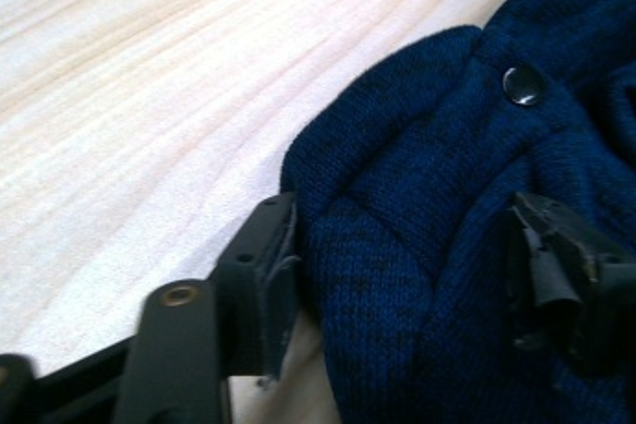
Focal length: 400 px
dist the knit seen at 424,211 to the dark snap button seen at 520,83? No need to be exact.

approximately 0.04m

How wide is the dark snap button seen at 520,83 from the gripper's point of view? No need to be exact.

approximately 0.01m

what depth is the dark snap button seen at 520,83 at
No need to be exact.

approximately 0.10m

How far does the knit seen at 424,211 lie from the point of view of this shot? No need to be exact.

approximately 0.09m

